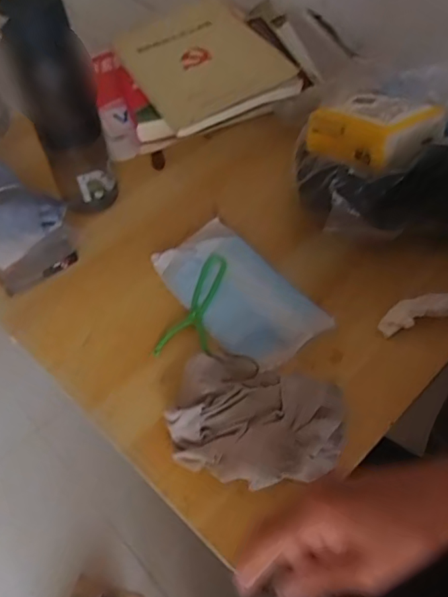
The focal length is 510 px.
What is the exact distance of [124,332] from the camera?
0.539m

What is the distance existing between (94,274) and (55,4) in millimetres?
258

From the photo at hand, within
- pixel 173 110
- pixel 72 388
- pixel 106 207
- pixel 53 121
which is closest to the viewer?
pixel 72 388

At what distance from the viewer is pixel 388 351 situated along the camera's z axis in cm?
51.5

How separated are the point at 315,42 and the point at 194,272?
1.622 ft

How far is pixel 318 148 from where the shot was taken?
59.5cm

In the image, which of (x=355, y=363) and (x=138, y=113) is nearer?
(x=355, y=363)

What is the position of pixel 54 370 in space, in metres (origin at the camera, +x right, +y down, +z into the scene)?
(-0.177, 0.078, 0.520)

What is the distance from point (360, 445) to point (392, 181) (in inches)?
9.69

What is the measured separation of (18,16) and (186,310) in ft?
1.027

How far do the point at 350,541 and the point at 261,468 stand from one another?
128mm

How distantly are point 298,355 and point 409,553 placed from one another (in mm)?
235

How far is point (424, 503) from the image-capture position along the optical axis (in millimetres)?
312

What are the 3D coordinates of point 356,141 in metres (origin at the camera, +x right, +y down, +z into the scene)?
(0.136, -0.158, 0.555)

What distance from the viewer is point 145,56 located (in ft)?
2.548

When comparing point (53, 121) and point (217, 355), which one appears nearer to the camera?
point (217, 355)

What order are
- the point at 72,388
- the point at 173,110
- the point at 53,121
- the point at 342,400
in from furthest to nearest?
1. the point at 173,110
2. the point at 53,121
3. the point at 72,388
4. the point at 342,400

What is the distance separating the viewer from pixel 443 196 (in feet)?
1.720

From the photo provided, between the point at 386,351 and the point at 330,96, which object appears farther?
the point at 330,96

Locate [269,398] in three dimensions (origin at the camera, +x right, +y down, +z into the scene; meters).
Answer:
(0.040, 0.089, 0.442)

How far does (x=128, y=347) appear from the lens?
0.529m

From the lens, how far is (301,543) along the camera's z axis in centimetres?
29.6

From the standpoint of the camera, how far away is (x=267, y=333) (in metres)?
0.514
